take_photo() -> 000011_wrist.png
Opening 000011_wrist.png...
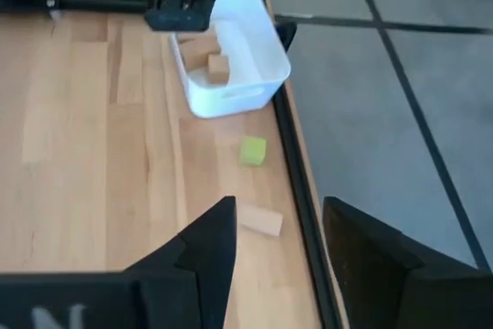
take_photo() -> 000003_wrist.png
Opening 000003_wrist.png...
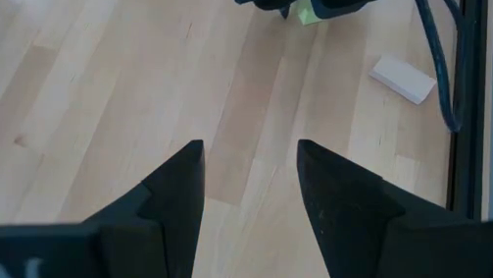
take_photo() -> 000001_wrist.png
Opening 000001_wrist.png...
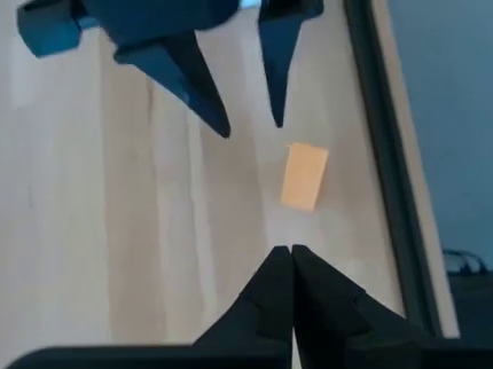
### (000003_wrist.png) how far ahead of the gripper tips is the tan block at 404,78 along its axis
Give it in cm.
24.1

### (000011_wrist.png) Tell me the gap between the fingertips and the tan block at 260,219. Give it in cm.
28.3

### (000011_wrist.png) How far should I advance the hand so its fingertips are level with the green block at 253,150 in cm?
28.7

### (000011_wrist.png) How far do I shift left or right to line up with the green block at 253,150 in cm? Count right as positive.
-1.3

